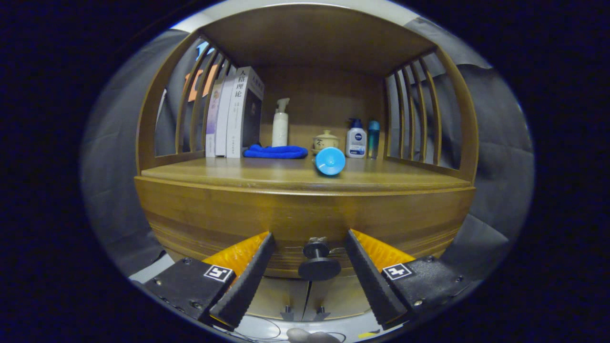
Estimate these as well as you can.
Taking the closed brown wooden drawer @ (305, 215) as the reference, pixel (403, 132) is farther away by 22.6 cm.
From where the picture was taken, pixel (208, 228) is about 13.9 cm away.
The camera is separated from pixel (286, 218) by 13.9 cm.
